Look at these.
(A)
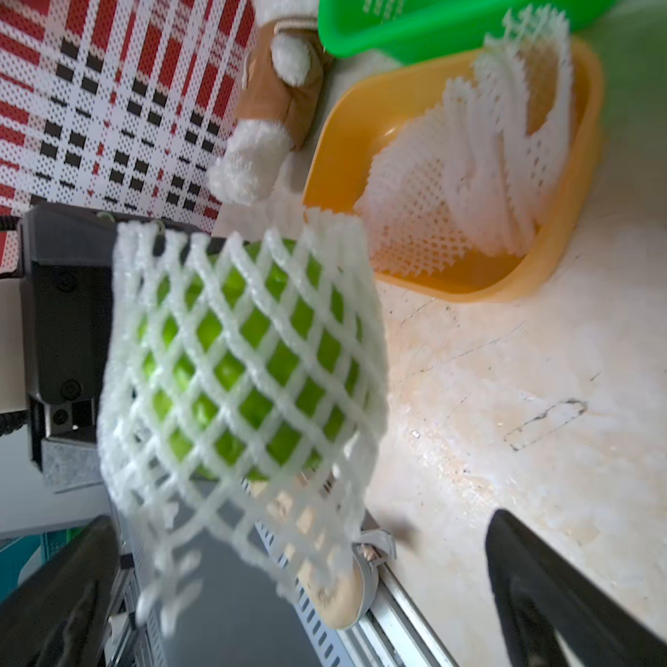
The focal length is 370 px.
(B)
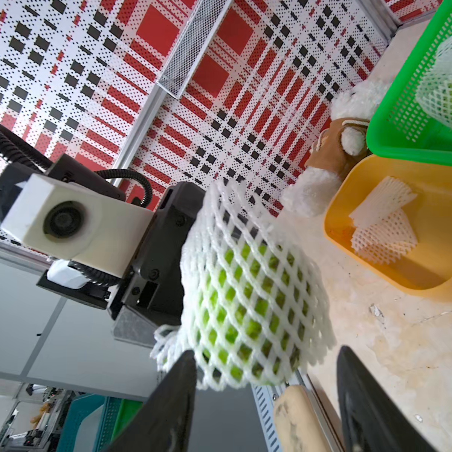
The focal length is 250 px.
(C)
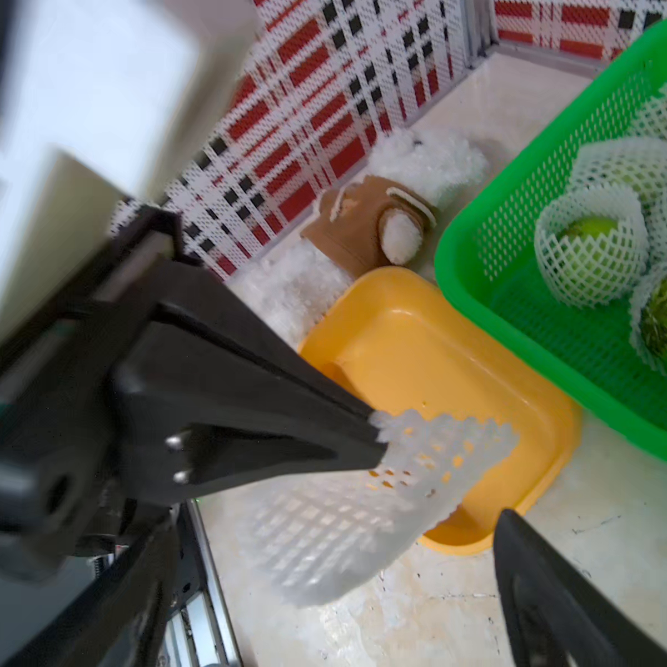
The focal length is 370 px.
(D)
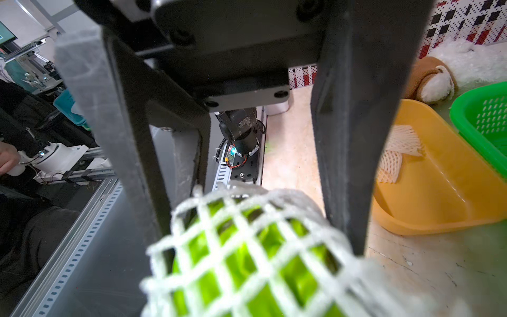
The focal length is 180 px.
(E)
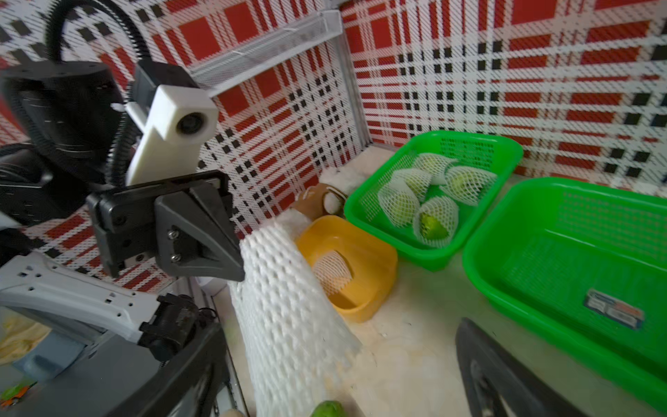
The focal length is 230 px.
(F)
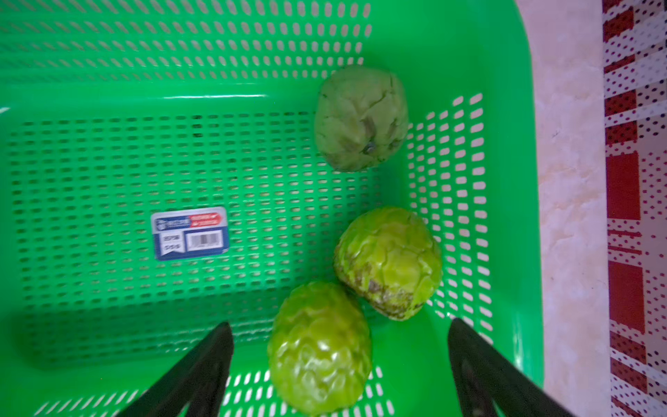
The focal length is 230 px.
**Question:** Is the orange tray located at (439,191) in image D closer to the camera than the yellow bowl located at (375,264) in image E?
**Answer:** Yes

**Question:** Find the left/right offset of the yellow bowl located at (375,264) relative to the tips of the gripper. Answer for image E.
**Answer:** Right 85mm

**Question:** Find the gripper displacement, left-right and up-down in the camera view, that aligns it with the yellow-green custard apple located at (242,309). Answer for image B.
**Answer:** Left 9mm; up 4mm

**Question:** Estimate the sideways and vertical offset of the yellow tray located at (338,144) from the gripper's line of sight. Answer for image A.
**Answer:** Right 44mm; up 73mm

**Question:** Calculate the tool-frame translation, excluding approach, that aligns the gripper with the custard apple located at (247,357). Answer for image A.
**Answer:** Left 10mm; up 48mm

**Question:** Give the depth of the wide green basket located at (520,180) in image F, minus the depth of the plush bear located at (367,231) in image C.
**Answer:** -292mm

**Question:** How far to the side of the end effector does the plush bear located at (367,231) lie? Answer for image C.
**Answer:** Right 40mm

